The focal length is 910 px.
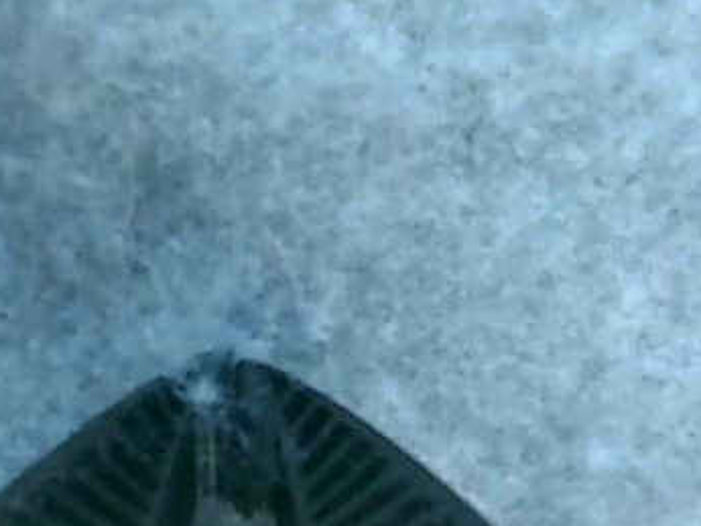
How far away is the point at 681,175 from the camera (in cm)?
11.6

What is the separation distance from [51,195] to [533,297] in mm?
63

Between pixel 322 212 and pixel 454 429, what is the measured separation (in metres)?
0.03

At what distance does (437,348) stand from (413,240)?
14 mm

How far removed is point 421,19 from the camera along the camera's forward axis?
11.2 cm

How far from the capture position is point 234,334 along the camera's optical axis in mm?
119

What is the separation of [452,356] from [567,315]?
0.051ft

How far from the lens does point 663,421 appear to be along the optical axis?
121 mm

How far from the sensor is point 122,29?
11.2cm

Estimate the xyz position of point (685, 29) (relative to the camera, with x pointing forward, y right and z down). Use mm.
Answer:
(114, 41, -29)

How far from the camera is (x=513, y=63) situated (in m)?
0.11

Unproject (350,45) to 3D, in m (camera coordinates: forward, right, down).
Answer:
(0.113, 0.000, -0.027)

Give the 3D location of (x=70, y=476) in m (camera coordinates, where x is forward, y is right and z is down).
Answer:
(0.099, -0.030, 0.023)

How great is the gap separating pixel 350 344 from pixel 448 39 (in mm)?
41

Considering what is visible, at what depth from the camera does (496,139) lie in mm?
115

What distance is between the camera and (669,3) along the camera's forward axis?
113 mm

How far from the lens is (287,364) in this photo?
0.12 metres
